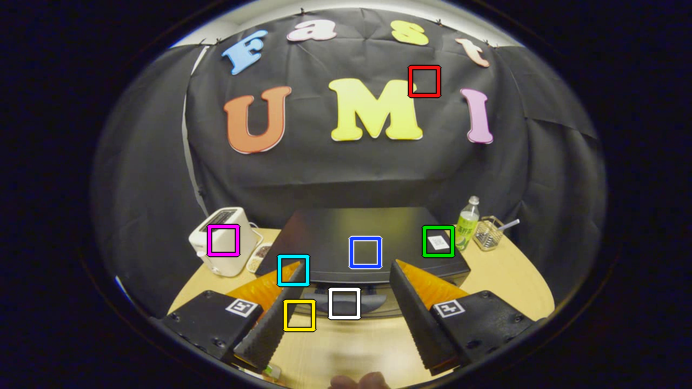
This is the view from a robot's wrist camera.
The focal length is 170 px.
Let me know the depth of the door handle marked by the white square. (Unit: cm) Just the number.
17.8
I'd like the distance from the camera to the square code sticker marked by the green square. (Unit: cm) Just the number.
25.5
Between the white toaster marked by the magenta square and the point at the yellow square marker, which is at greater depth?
white toaster marked by the magenta square
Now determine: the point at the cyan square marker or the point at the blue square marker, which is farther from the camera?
point at the blue square marker
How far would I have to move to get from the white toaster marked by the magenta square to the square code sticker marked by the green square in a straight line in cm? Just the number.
48.3
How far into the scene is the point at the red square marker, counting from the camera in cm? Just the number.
51.3
